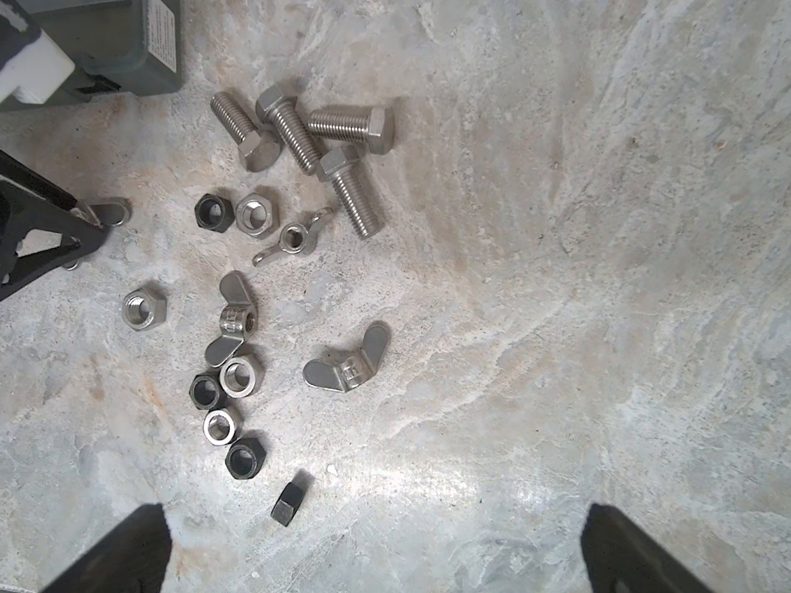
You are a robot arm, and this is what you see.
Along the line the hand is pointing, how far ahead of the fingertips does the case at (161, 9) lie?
The case at (161, 9) is 241mm ahead.

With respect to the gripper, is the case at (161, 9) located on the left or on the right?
Confirmed: left.

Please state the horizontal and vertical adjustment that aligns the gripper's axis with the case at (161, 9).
Shift 124mm to the left and 112mm up.

